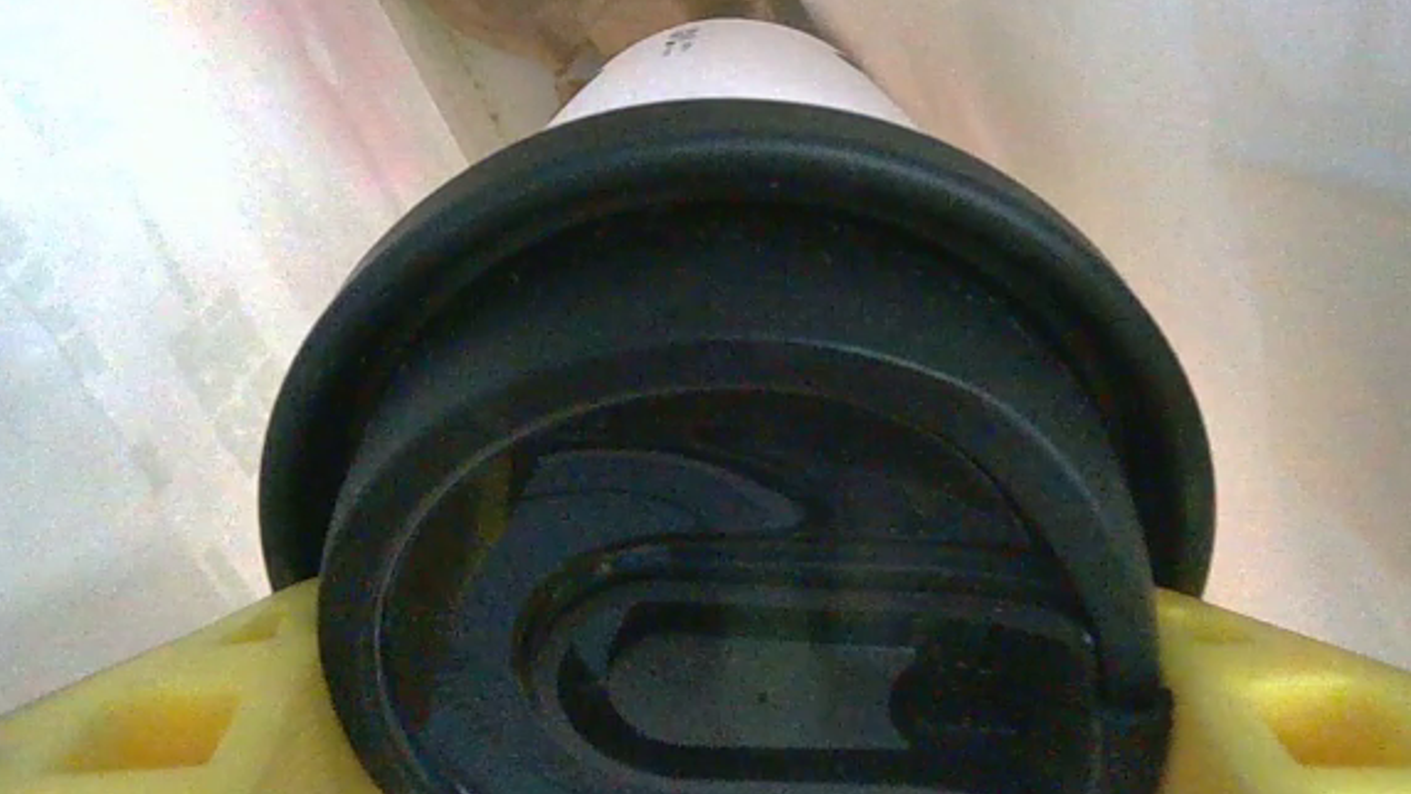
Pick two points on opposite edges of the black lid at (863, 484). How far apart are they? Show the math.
Actual size ≈ 8.4 cm
Edges: (265, 479), (1209, 488)
Apparent size = sqrt((1209 - 265)^2 + (488 - 479)^2) = 944 px
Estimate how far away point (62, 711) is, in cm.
7.0
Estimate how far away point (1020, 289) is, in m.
0.078
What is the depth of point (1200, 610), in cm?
8.3
